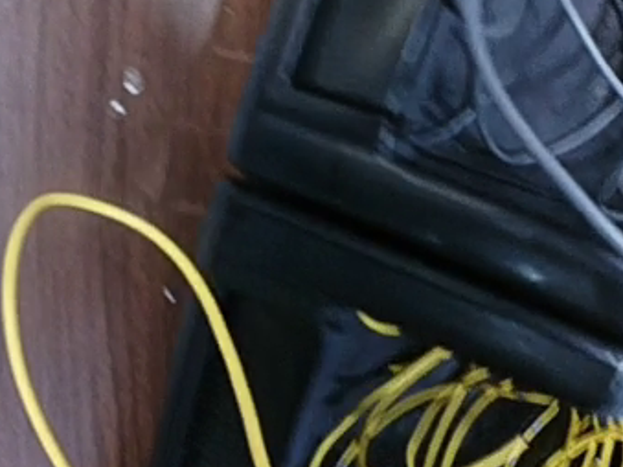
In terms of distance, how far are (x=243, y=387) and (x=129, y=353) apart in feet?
0.143

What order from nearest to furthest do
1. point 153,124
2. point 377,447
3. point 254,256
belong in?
point 254,256 < point 153,124 < point 377,447

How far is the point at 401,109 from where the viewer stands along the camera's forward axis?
0.275ft

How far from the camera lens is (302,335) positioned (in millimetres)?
92

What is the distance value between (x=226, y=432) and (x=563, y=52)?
0.385 ft

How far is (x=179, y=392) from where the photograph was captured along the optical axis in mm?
103

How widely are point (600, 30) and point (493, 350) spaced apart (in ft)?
0.363

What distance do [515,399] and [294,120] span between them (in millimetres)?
111

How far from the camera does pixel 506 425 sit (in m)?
0.163

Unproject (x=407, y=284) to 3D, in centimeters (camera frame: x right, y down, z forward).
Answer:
(1.2, 0.7, 8.1)

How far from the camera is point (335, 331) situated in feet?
0.295

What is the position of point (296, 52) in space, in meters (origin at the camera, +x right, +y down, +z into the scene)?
(-0.002, -0.027, 0.090)

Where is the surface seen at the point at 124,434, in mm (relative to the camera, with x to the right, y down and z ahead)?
(-43, 46, 135)

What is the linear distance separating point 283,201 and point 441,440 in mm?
95

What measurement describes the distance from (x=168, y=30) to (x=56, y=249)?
4.8 cm

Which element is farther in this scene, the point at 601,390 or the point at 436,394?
the point at 436,394

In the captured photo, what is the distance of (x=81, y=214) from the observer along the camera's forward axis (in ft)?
0.385

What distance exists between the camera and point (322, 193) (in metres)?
0.087

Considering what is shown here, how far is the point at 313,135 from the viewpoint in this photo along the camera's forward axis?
0.286ft

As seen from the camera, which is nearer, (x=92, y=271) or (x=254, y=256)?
(x=254, y=256)

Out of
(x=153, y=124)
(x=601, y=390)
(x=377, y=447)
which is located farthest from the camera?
(x=377, y=447)

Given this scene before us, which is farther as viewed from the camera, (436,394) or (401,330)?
(436,394)

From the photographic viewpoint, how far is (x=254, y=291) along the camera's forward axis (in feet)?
0.306
